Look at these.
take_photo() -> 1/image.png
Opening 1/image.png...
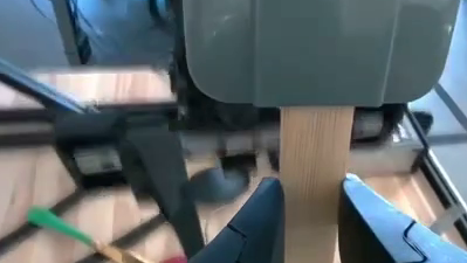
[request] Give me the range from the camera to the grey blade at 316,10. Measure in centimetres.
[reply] 7.3
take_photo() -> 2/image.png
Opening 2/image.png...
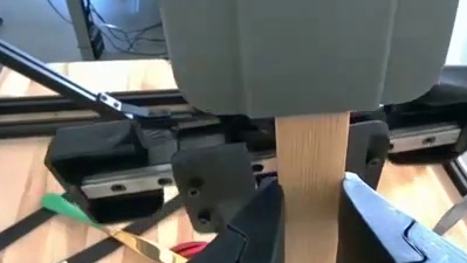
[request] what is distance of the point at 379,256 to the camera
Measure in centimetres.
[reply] 6.7
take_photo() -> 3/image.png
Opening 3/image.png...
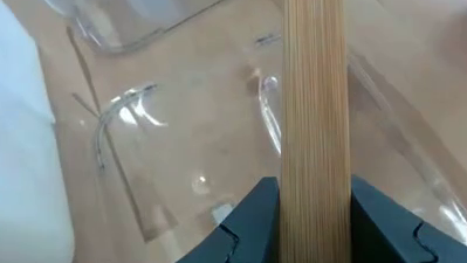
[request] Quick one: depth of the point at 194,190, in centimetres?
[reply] 18.8
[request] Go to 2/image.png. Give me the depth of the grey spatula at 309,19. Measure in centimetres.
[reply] 7.5
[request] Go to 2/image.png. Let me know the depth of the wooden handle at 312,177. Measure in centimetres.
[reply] 9.4
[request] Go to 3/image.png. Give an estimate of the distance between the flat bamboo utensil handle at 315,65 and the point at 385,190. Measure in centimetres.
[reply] 9.8
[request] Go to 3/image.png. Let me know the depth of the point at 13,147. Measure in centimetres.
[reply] 17.2
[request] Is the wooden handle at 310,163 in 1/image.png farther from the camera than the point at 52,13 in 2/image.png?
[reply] no
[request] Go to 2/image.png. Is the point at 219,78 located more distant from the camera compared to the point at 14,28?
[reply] no
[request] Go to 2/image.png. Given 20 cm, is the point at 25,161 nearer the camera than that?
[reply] no
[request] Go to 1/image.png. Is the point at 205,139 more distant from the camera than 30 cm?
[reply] no
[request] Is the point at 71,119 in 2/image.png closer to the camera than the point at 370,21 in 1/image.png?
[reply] no
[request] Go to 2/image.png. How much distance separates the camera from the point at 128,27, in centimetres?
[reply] 233.6
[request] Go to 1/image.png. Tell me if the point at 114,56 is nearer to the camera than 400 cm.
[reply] yes
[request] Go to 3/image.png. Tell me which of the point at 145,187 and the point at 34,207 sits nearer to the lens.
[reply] point at 34,207
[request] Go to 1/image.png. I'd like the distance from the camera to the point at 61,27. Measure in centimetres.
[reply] 159.0
